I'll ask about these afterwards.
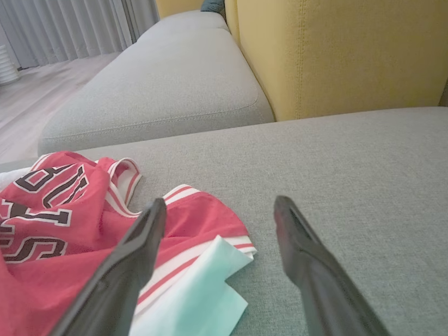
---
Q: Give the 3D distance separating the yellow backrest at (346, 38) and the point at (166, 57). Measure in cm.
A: 63 centimeters
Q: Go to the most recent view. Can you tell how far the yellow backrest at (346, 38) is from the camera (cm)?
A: 45 centimeters
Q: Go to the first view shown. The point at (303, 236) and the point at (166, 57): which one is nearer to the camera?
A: the point at (303, 236)
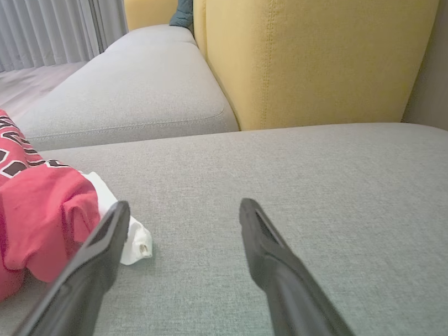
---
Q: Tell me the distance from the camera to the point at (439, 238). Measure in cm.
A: 24 centimeters
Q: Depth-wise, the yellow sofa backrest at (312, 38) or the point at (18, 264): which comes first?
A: the point at (18, 264)
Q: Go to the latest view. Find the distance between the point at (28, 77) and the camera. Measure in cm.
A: 272 centimeters
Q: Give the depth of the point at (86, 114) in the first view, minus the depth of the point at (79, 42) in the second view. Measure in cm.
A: -260 centimeters
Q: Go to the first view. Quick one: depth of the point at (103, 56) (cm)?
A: 334 centimeters
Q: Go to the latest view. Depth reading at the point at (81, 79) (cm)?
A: 83 centimeters
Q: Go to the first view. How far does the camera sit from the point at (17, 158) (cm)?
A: 128 centimeters
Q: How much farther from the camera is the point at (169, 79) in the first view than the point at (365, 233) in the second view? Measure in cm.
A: 46 centimeters
